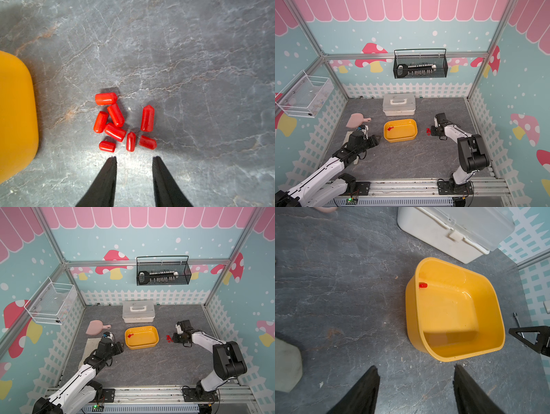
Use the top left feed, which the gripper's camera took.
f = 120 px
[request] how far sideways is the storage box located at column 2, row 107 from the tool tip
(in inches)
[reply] Roughly 5.1in to the left for the storage box located at column 2, row 107.
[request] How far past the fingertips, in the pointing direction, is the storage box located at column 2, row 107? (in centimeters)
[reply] 3.4cm along the approach axis.
